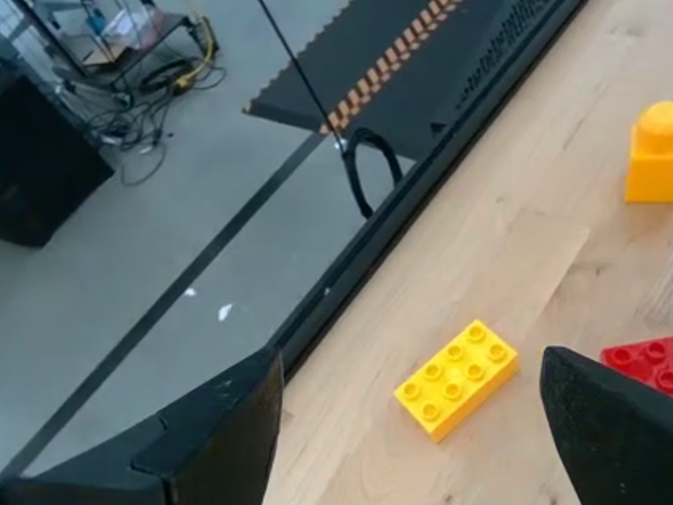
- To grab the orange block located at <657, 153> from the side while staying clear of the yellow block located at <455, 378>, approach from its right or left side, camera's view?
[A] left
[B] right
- B
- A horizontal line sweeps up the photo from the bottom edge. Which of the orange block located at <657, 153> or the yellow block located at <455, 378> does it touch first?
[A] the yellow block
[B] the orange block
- A
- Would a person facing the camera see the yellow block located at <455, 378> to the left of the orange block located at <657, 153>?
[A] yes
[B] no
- B
